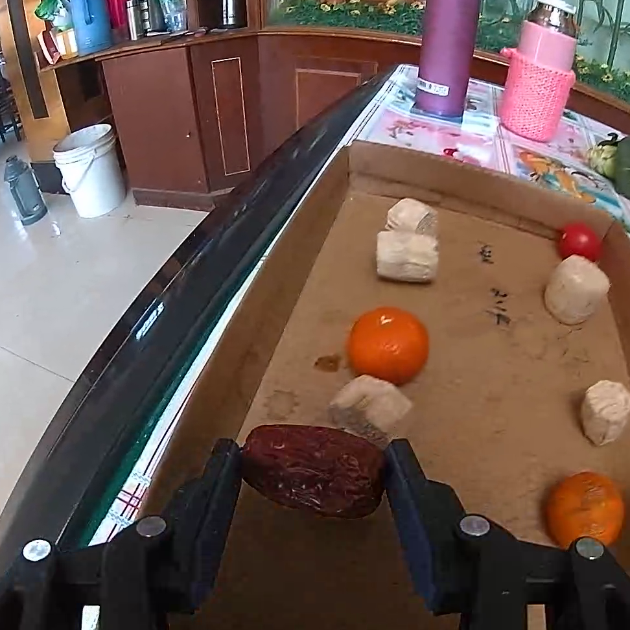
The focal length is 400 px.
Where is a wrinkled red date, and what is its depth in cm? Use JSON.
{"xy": [314, 470], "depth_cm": 10.5}
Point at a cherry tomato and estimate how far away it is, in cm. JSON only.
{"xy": [579, 240], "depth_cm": 21.5}
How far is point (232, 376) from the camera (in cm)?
14.8
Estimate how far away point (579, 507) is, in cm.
10.8
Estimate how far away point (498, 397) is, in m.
0.164
